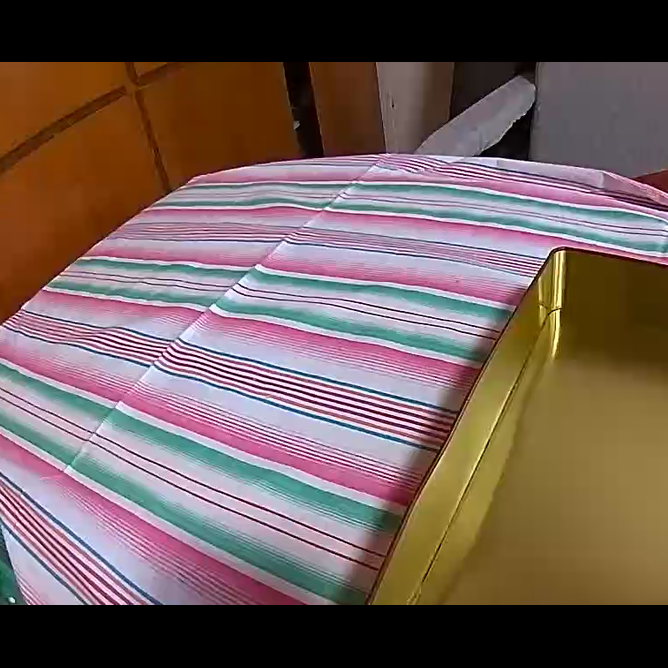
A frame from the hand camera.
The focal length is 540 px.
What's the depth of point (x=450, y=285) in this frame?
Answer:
approx. 417 millimeters
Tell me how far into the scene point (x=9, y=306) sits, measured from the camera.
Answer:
approx. 680 millimeters
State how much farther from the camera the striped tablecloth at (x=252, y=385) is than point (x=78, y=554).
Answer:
approx. 87 millimeters
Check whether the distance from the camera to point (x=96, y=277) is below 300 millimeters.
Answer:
no
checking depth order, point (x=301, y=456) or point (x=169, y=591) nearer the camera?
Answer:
point (x=169, y=591)
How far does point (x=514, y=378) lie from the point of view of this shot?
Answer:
approx. 305 millimeters
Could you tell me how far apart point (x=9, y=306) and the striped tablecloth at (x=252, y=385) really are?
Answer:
approx. 522 millimeters
